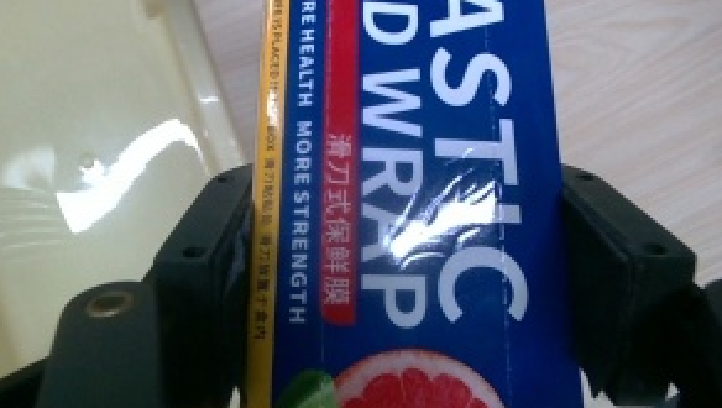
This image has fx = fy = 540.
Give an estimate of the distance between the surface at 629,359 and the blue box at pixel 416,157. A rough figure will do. Roughly 4 cm
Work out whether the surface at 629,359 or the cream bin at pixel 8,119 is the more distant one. The cream bin at pixel 8,119
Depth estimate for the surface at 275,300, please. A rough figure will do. Roughly 8 cm
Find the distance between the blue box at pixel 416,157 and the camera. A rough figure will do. Roughly 9 cm
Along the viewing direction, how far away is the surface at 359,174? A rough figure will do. Roughly 9 cm
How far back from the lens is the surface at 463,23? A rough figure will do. Roughly 10 cm
